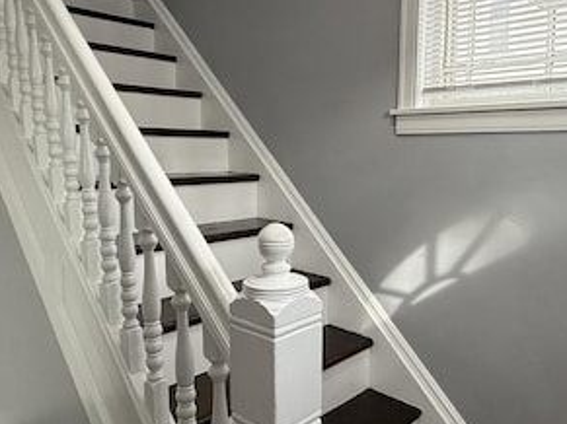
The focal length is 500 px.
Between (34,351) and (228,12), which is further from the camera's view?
(228,12)

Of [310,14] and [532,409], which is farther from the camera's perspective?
[310,14]

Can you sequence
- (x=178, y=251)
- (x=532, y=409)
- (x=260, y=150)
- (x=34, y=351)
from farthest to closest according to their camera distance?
(x=260, y=150) → (x=34, y=351) → (x=532, y=409) → (x=178, y=251)

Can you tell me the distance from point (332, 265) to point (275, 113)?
678 millimetres

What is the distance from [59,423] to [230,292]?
1.03m

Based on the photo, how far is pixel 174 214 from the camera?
107 cm

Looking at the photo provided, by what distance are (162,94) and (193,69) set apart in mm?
258

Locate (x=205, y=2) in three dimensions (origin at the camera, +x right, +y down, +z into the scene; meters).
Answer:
(-0.34, -0.97, 2.38)

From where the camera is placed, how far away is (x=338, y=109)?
1.86 meters

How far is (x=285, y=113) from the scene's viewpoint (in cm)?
205

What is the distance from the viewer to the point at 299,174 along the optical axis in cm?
202

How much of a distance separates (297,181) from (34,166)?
912mm

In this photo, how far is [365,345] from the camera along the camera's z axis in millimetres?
1725

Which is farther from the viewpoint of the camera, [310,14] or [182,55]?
[182,55]

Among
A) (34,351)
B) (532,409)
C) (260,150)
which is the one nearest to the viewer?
(532,409)

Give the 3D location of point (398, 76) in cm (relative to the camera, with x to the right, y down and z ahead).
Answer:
(40, -46, 165)

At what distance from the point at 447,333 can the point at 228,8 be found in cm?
166

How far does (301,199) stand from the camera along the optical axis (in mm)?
2014

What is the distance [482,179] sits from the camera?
1.47 meters

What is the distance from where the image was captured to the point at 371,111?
1751 mm

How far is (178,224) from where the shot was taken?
1.06 metres

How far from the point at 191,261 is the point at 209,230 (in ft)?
2.67

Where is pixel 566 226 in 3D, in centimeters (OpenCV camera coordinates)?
(80, 4, 131)
